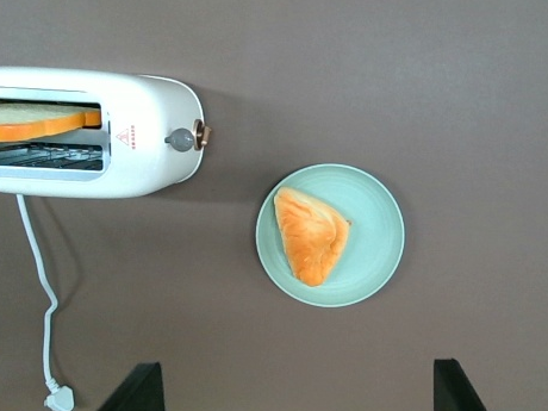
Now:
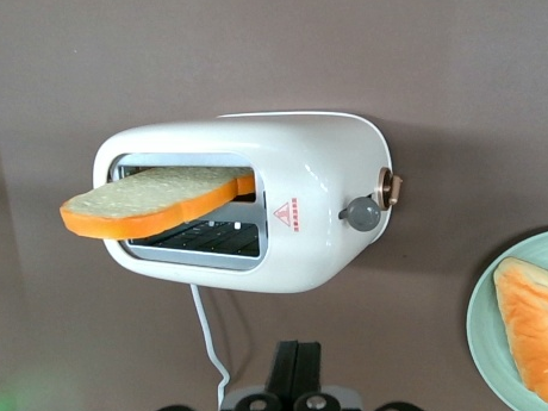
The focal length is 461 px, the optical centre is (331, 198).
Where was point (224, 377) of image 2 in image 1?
[53, 302]
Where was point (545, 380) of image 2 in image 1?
[305, 267]
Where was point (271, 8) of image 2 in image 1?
out of view
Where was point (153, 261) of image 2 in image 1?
[2, 177]
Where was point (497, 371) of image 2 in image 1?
[276, 268]
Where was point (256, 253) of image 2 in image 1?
[100, 167]
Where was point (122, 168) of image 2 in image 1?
out of view
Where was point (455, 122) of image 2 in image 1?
[250, 92]
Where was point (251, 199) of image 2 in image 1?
[98, 127]
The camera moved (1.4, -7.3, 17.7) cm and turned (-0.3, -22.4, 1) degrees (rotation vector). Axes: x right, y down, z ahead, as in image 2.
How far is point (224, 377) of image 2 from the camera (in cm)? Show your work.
Same point in image 1: (53, 302)
Lens distortion: small
Without the rotation = (53, 302) rotated by (0.3, 22.4, -1) degrees = (262, 289)
Disparity in y = 289 - 377 = -88 px
Pixels from centre = 289 - 198 = 91 px
Depth = (focal length * move down - pixels from centre * move ahead) / disparity = (461 * (-7.3) - 91 * 17.7) / (-88) = (-3365.3 - 1610.7) / (-88) = -4976 / (-88) = 56.5 cm
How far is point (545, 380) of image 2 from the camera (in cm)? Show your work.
Same point in image 1: (305, 267)
Lens distortion: small
Without the rotation = (305, 267) rotated by (0.3, 22.4, -1) degrees = (493, 267)
Disparity in y = 267 - 380 = -113 px
Pixels from centre = 267 - 198 = 69 px
Depth = (focal length * move down - pixels from centre * move ahead) / disparity = (461 * (-7.3) - 69 * 17.7) / (-113) = (-3365.3 - 1221.3) / (-113) = -4586.6 / (-113) = 40.6 cm
